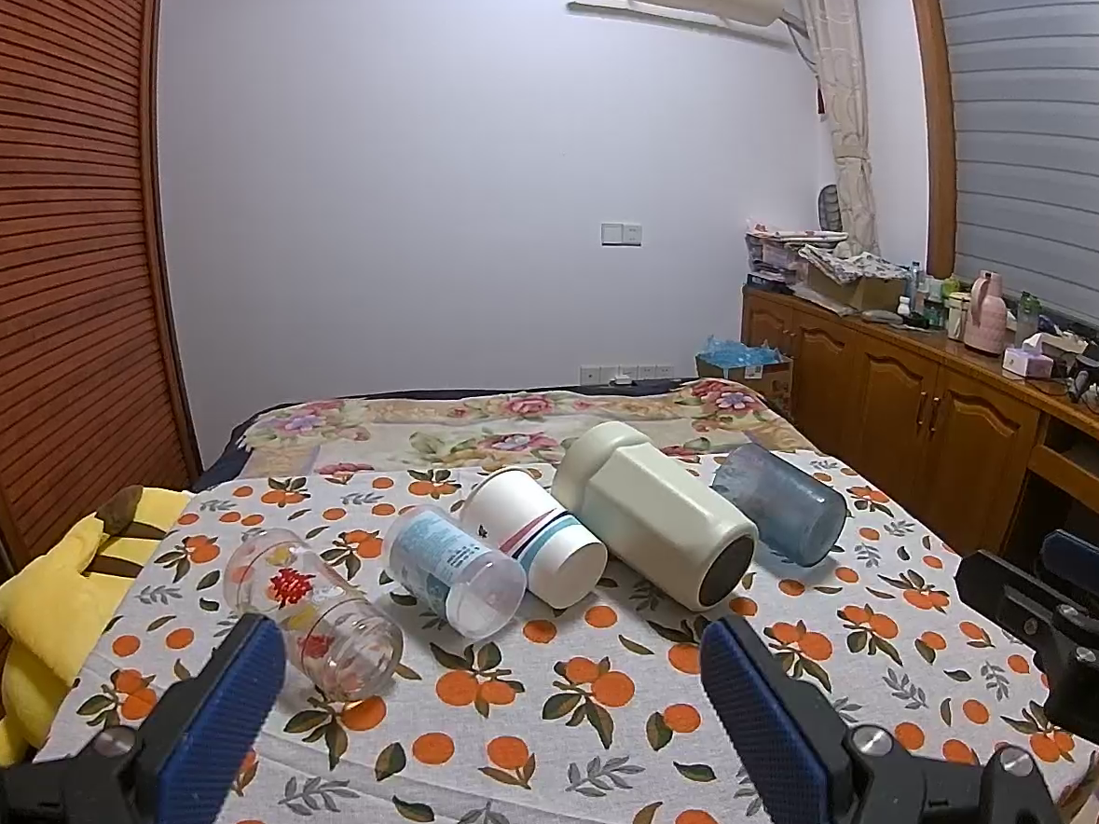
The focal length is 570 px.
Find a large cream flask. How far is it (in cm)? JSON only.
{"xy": [653, 517], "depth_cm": 34.7}
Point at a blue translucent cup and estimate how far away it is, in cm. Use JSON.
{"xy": [779, 502], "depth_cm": 40.5}
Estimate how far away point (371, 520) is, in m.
0.47
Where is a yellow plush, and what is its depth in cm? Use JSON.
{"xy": [52, 601], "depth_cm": 43.2}
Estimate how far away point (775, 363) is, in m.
1.95
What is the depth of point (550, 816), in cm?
22.1
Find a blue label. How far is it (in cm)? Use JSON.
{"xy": [454, 568], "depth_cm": 32.2}
